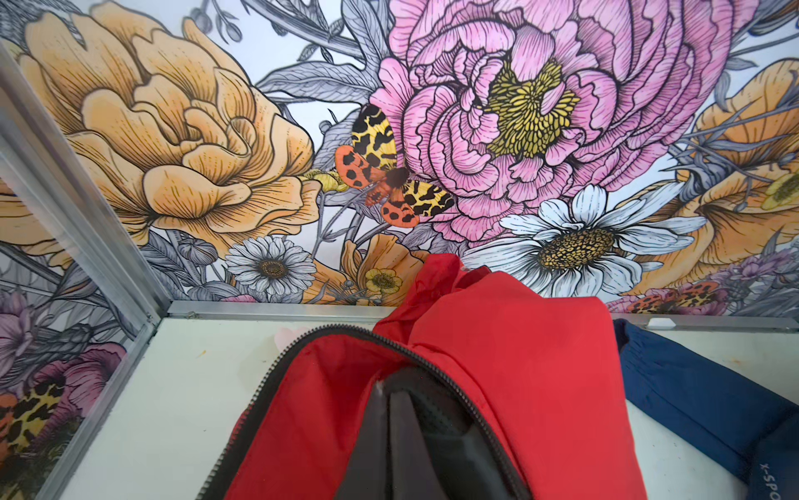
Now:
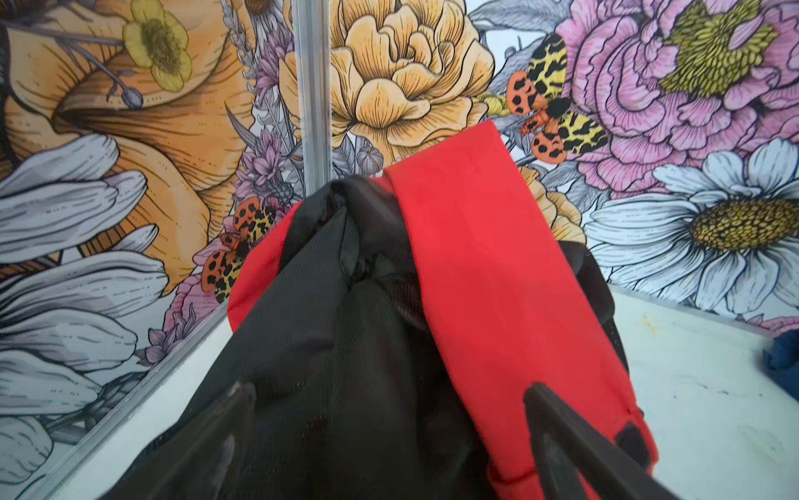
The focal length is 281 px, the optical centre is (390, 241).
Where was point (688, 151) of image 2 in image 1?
[524, 202]
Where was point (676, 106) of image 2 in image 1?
[507, 167]
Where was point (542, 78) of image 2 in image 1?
[371, 150]
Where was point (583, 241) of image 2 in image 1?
hidden
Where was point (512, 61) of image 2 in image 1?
[332, 136]
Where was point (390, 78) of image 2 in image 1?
[179, 163]
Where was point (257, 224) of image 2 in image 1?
[28, 418]
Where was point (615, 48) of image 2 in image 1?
[438, 117]
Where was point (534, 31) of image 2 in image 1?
[345, 103]
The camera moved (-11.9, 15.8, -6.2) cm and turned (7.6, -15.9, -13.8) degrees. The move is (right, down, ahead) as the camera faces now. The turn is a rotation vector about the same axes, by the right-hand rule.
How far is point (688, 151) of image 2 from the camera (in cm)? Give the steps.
Match in image 1: (524, 202)
Lens distortion: small
With the camera's turn undone = (524, 202) rotated by (-7.6, 15.9, 13.8) degrees = (639, 286)
Shift in y = 286 − 151 = 135 px
Pixels from centre = 286 − 241 = 45 px
Depth = (focal length × move down − pixels from centre × move ahead) / shift = (281 × 15.8 − 45 × (-6.2)) / 135 = (4439.8 − (-279)) / 135 = 4718.8 / 135 = 35.0 cm
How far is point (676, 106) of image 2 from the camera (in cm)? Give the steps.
Match in image 1: (507, 167)
Lens distortion: small, but non-square pixels can throw off triangulation
Estimated depth ≈ 34.1 cm
